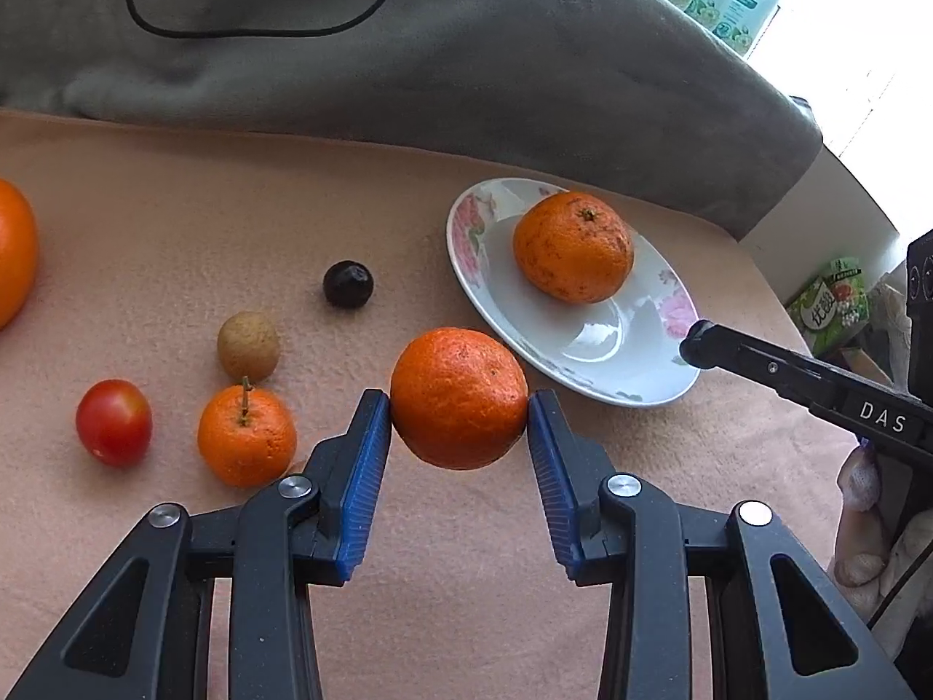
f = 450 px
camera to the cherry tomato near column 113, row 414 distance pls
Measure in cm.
Relative to the camera, the cherry tomato near column 113, row 414 sits at a depth of 11.7 centimetres.
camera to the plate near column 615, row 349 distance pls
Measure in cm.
Relative to the camera, the plate near column 615, row 349 sits at a depth of 26.1 centimetres.
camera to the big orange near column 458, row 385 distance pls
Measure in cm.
Relative to the camera, the big orange near column 458, row 385 sits at a depth of 10.9 centimetres.
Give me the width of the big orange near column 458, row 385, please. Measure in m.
The true width of the big orange near column 458, row 385 is 0.036 metres.
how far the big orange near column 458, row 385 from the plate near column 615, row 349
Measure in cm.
The distance separating the big orange near column 458, row 385 and the plate near column 615, row 349 is roughly 18.0 centimetres.
